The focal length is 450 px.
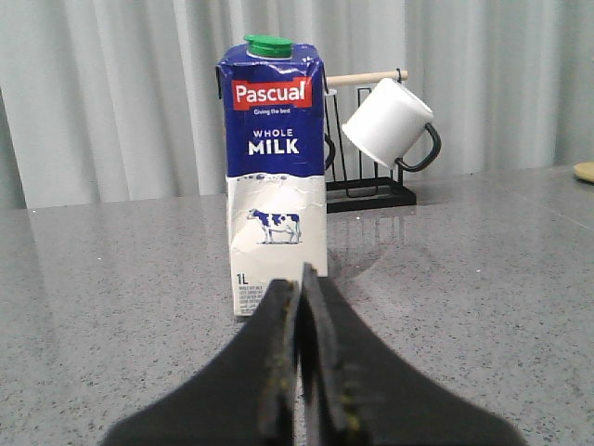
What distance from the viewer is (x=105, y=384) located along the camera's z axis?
0.288m

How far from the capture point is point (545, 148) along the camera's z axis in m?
0.796

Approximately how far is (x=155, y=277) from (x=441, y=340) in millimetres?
275

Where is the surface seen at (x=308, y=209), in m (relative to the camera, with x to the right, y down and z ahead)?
(0.008, 0.005, 0.327)

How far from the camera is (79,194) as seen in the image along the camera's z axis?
2.526 feet

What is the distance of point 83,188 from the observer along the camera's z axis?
0.768 meters

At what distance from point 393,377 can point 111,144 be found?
2.508 feet

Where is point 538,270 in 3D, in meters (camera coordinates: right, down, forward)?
(0.211, 0.060, 0.402)

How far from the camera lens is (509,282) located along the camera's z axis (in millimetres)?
386

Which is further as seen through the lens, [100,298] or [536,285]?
[100,298]

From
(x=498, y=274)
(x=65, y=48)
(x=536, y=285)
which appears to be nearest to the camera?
(x=536, y=285)

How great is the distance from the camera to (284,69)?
310 millimetres

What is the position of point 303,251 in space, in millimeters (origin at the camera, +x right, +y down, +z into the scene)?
(4, 36, 334)

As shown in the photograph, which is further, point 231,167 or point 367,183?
point 367,183

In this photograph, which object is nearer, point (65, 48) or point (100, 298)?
point (100, 298)

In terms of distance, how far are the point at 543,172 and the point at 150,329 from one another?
69.0 centimetres

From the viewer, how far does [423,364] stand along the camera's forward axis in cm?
28.4

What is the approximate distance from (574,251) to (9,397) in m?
0.473

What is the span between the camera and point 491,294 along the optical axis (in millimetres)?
367

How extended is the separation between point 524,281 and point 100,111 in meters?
0.655

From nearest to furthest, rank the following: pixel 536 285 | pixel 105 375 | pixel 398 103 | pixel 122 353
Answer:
pixel 105 375
pixel 122 353
pixel 536 285
pixel 398 103

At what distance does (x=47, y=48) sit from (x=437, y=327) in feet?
2.270

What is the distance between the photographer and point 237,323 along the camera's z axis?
1.146ft
